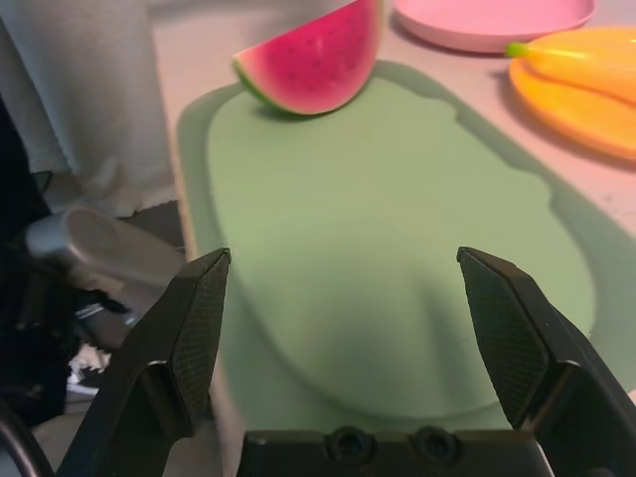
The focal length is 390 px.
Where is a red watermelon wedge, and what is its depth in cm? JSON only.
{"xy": [305, 72], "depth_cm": 25.4}
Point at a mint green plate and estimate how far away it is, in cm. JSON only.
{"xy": [343, 211], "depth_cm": 21.4}
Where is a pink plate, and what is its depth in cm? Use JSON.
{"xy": [493, 22], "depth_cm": 37.9}
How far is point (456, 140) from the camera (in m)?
0.25
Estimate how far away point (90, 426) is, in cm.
6.5
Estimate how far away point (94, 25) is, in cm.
78.3
